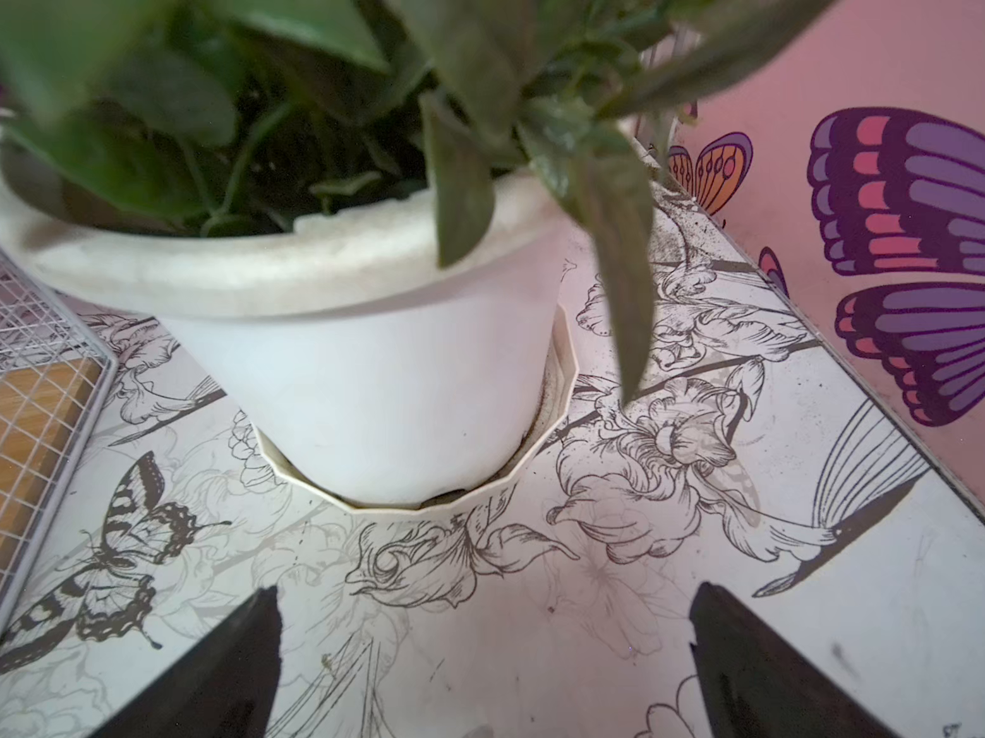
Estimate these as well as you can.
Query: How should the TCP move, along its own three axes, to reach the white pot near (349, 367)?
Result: Left 3.3 centimetres, up 4.4 centimetres, forward 2.7 centimetres
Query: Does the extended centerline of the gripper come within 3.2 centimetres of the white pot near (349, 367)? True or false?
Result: False
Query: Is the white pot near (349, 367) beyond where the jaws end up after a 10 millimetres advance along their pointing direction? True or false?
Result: True
